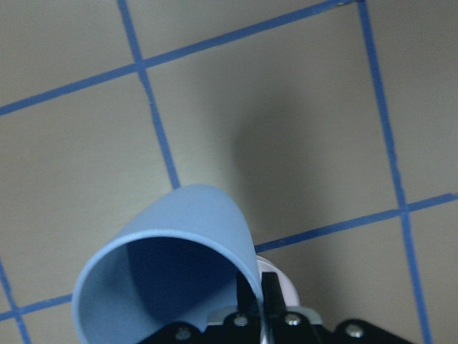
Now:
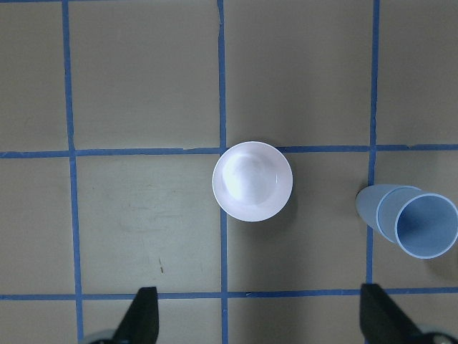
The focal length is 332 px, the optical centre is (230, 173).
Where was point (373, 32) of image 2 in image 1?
[363, 50]
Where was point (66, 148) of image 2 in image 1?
[9, 308]
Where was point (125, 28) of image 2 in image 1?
[30, 143]
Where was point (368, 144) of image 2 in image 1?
[395, 206]
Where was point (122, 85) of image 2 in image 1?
[48, 216]
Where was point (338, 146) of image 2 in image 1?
[354, 220]
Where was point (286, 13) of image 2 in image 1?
[232, 62]
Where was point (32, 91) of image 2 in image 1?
out of view
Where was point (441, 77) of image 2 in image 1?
out of view
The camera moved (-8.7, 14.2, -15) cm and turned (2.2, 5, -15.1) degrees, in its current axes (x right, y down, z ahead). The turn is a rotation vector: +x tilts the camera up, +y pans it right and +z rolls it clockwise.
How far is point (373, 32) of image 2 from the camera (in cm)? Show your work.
In image 1: (363, 50)
Lens distortion: small
Corrected for the turn = (363, 50) rotated by (-2.2, -5, 15.1) degrees = (354, 101)
Disparity in y = 101 − 32 = 69 px
Pixels from centre = 101 − 173 = -72 px
Depth = (focal length × move down − pixels from centre × move ahead) ÷ disparity = (332 × 14.2 − (-72) × (-15)) ÷ 69 = (4714.4 − 1080) ÷ 69 = 3634.4 ÷ 69 = 52.7 cm
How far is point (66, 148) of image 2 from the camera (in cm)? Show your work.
In image 1: (9, 308)
Lens distortion: small
Corrected for the turn = (9, 308) rotated by (-2.2, -5, 15.1) degrees = (-71, 261)
Disparity in x = -71 − 66 = -137 px
Pixels from centre = -71 − 230 = -301 px
Depth = (focal length × move right − pixels from centre × move ahead) ÷ disparity = (332 × (-8.7) − (-301) × (-15)) ÷ (-137) = (-2888.4 − 4515) ÷ (-137) = -7403.4 ÷ (-137) = 54.0 cm
